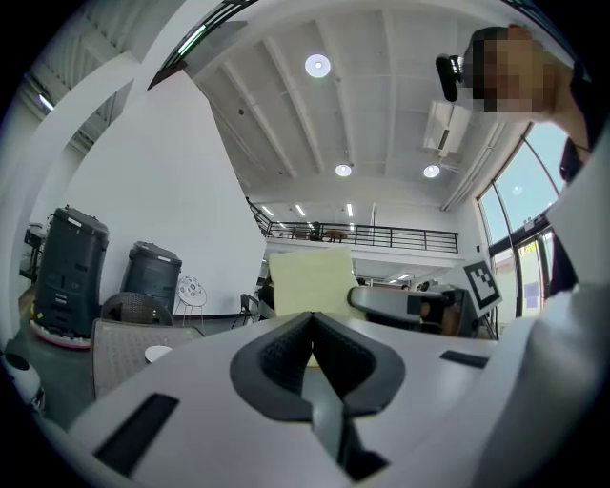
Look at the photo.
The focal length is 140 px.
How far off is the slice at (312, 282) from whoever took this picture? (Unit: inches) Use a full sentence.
From where the picture was taken, the slice at (312, 282) is about 6.4 inches away.
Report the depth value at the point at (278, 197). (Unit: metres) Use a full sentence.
Seen from the camera, the point at (278, 197) lies at a depth of 7.142 metres.
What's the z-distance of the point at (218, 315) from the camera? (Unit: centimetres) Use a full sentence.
The point at (218, 315) lies at roughly 247.4 centimetres from the camera.
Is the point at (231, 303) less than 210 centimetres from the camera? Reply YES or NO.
NO
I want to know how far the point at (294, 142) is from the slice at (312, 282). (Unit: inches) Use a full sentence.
The point at (294, 142) and the slice at (312, 282) are 260.7 inches apart.
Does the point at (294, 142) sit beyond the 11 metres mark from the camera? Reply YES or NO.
NO
